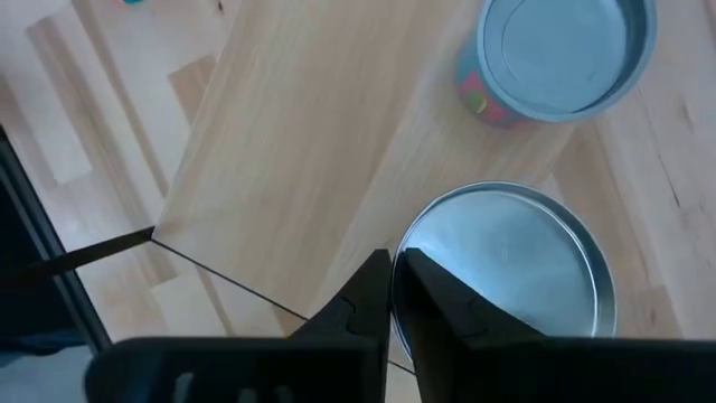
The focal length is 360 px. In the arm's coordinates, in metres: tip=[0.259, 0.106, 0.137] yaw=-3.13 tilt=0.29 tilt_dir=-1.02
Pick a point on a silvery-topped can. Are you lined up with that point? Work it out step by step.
Silvery-topped can: pixel (503, 269)
Where the gripper would land: (406, 217)
Gap right in the image: about 0.036 m
Gap up in the image: about -0.005 m
Image right, in the arm's axes = (cos(yaw), sin(yaw)) = (cos(-3.13), sin(-3.13)) = (-1.000, -0.012)
Image up, in the arm's axes = (-sin(yaw), cos(yaw)) = (0.012, -1.000)
Move = gap right * image right + gap up * image up = 0.036 * (-1.000, -0.012) + (-0.005) * (0.012, -1.000) = (-0.036, 0.005) m
Goal = tip + move = (0.259, 0.106) + (-0.036, 0.005) = (0.223, 0.111) m
Distance to move = sqrt((-0.036)^2 + 0.005^2) = 0.036 m
Lined up (within 0.02 m)? 0.036 >= 0.02, so no
